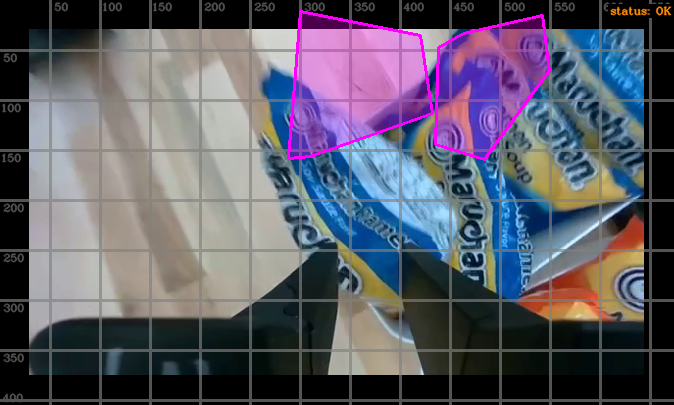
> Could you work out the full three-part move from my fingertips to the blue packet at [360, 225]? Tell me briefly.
I'd say 0.3 cm to the left, 0.1 cm up and 2.6 cm forward.
